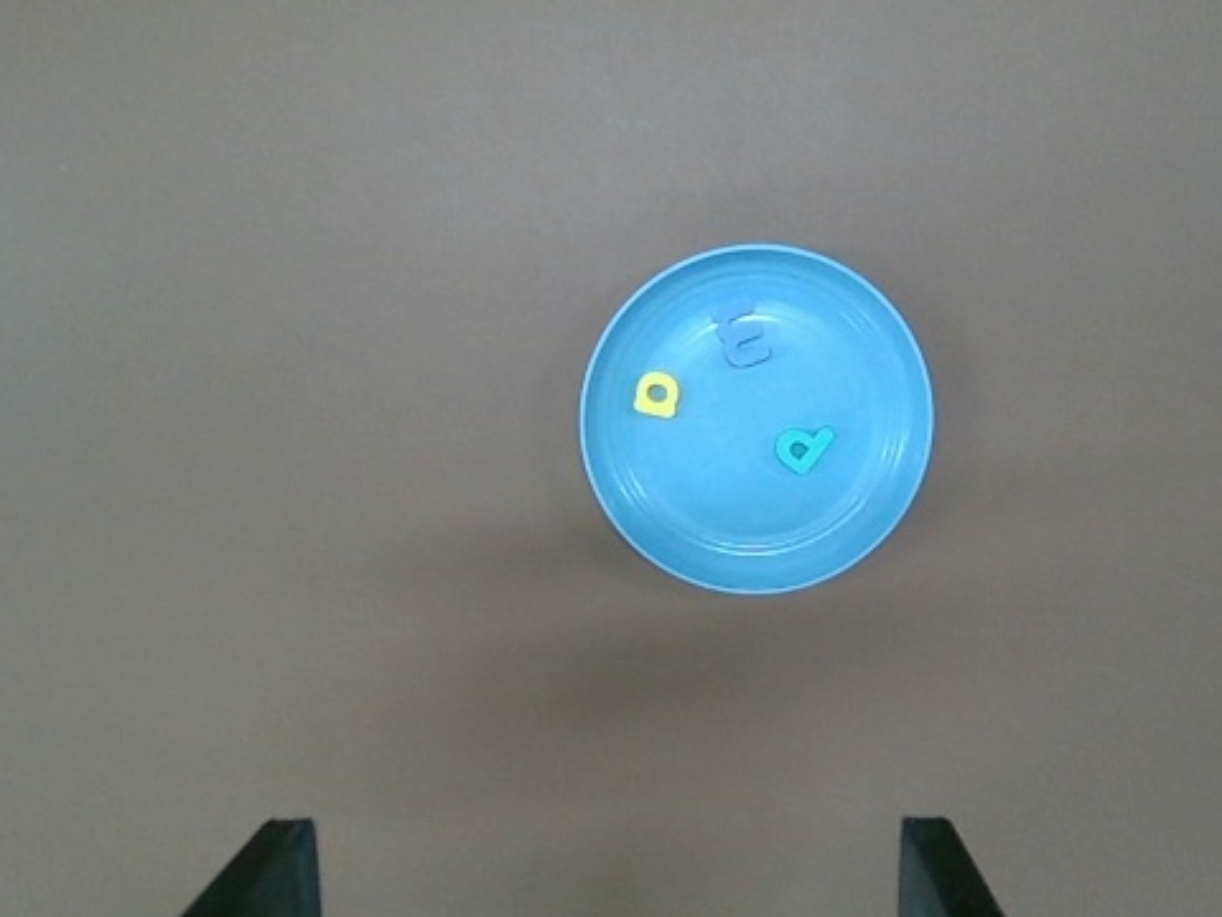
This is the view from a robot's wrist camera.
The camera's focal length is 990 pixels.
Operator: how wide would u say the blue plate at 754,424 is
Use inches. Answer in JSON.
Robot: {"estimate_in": 7.7}
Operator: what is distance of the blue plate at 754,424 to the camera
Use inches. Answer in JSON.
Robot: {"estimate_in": 22.4}
